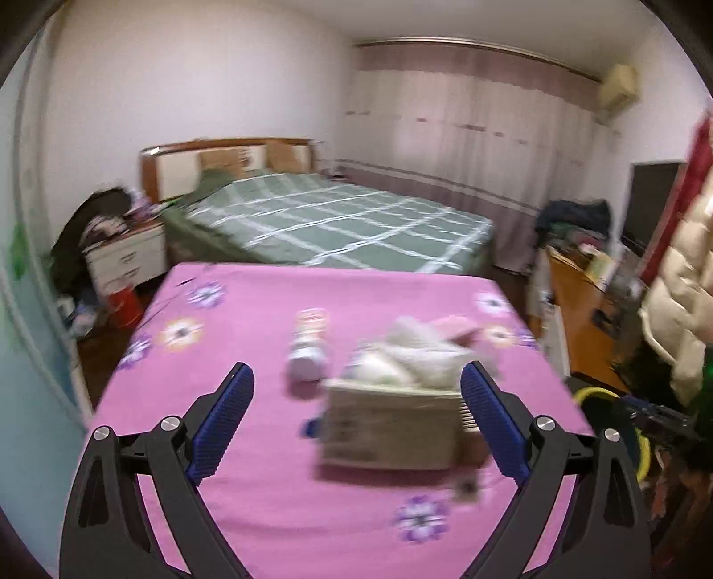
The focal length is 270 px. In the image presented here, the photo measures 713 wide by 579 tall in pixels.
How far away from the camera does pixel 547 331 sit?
1.000 meters

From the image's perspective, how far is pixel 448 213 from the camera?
2031 mm

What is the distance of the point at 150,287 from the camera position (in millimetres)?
1582

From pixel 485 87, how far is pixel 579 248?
201.8 cm

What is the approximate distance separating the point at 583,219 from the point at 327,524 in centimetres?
248.3

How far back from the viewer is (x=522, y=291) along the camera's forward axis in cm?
234.6

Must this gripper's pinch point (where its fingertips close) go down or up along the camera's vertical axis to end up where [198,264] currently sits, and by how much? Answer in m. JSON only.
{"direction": "up", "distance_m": 0.090}

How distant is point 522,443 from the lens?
0.060 meters

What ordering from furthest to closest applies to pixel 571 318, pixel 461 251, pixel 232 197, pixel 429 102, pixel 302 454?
pixel 429 102, pixel 232 197, pixel 461 251, pixel 571 318, pixel 302 454

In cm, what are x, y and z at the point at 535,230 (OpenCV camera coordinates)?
(157.9, -54.7, 196.0)

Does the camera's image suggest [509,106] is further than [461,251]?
Yes

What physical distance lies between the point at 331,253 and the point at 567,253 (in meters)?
1.746

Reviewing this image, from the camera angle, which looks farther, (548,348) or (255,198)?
(255,198)

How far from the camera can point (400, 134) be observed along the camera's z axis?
9.332 feet

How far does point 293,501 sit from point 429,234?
1.428 meters

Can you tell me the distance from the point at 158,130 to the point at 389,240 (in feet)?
6.407

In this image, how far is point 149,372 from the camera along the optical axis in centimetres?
26.1

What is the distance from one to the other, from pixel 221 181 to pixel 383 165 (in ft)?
6.648

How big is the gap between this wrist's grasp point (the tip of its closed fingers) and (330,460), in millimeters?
129

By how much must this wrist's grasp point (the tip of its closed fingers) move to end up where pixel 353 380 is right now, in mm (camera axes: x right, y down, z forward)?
(0, 47, 119)

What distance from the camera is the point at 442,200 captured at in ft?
9.369

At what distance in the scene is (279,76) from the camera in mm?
2055

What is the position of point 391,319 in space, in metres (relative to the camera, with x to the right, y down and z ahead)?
(0.057, 0.039, 0.414)

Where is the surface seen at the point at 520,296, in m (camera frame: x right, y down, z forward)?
(1.581, 0.027, 2.270)

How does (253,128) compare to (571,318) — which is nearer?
(571,318)

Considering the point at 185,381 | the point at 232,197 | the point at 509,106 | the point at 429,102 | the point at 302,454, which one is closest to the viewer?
the point at 302,454

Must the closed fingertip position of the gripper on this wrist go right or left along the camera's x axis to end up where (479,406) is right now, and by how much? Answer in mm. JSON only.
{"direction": "right", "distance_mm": 48}
